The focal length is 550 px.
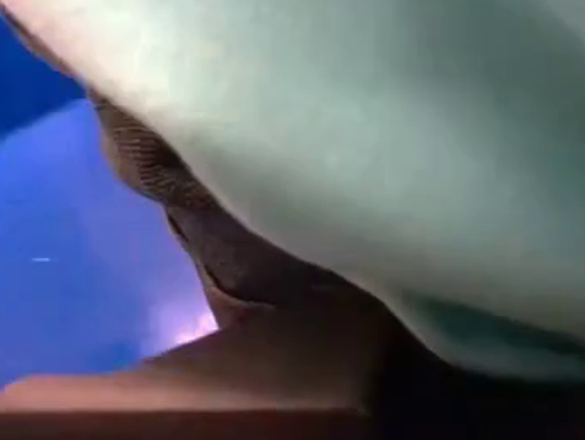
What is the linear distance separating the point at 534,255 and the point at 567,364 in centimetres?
1.5

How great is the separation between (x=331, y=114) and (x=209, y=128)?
0.040 feet

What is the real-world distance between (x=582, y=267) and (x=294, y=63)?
3.4 cm

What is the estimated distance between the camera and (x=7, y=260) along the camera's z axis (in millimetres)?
323

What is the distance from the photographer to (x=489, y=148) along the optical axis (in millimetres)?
51

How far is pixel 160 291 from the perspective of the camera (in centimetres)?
30.5

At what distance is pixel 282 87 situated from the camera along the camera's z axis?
0.176 feet

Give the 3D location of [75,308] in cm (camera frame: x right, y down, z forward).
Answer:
(-11.1, 4.5, 30.3)

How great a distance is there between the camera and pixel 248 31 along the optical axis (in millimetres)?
54

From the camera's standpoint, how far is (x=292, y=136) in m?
0.053

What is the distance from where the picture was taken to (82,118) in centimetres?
39.0

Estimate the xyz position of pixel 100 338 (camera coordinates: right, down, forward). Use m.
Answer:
(-0.094, 0.059, 0.291)

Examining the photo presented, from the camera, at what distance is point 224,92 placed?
5.5 centimetres

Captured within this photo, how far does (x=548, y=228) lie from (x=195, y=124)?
36mm

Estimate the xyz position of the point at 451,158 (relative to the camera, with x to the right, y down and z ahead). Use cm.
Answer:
(1.5, -0.6, 5.1)

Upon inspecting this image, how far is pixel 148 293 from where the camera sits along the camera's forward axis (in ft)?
1.001

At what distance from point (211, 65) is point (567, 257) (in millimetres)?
39
